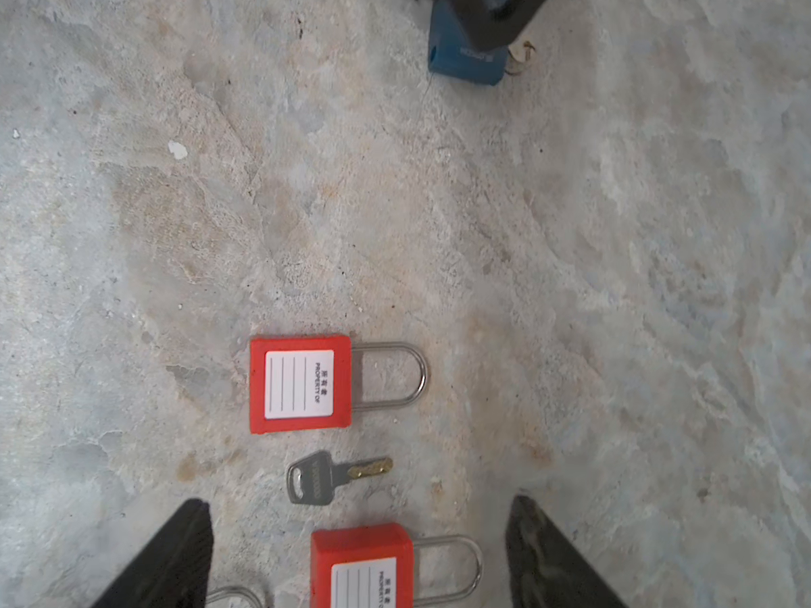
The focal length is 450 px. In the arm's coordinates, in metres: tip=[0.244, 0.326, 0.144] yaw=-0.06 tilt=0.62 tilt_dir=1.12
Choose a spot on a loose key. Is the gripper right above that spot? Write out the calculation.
Loose key: at (332, 476)
Going straight down, the gripper lands at: (276, 416)
Offset right in the picture ≈ 0.029 m
Offset up in the picture ≈ -0.032 m
Picture right, in the arm's axes = (cos(yaw), sin(yaw)) = (cos(-0.06), sin(-0.06)) = (0.998, -0.060)
Picture up, in the arm's axes = (-sin(yaw), cos(yaw)) = (0.060, 0.998)
Move = offset right · picture right + offset up · picture up = 0.029 · (0.998, -0.060) + (-0.032) · (0.060, 0.998) = (0.027, -0.034) m
Goal = tip + move = (0.244, 0.326) + (0.027, -0.034) = (0.271, 0.292) m
Length of the move = √(0.027² + (-0.034)²) = 0.043 m
Lined up (within 0.02 m)? 0.043 ≥ 0.02, so no
